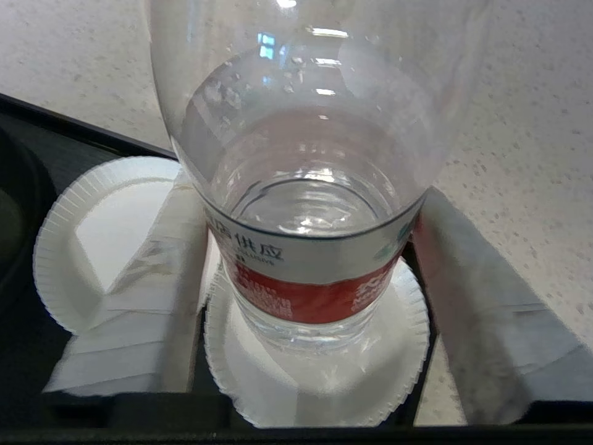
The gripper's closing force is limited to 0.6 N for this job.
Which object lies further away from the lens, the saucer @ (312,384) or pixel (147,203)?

pixel (147,203)

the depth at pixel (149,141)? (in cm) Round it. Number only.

25

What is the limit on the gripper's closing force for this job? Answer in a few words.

0.6 N

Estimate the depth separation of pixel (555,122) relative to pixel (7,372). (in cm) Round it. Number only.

6

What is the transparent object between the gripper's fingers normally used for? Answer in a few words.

Holding drinking water

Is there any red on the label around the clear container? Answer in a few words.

Yes, there is.

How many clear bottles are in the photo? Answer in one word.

One

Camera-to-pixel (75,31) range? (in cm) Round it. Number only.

28

